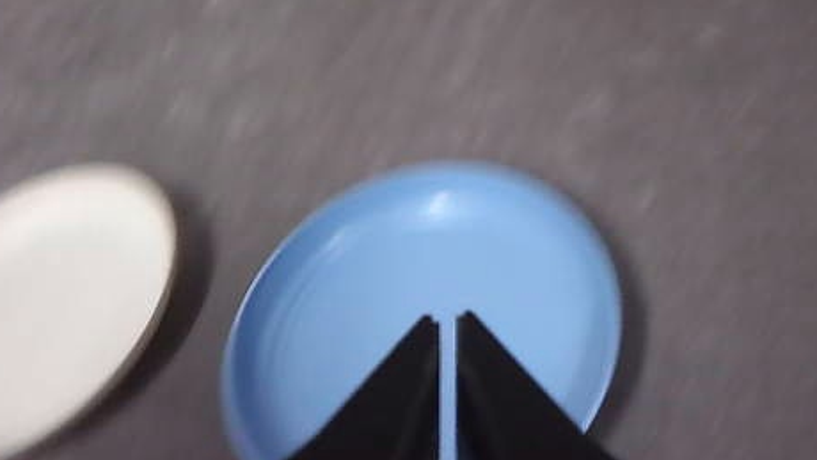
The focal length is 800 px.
fingertip-to-blue plate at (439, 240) lateral offset (mm): left: 3
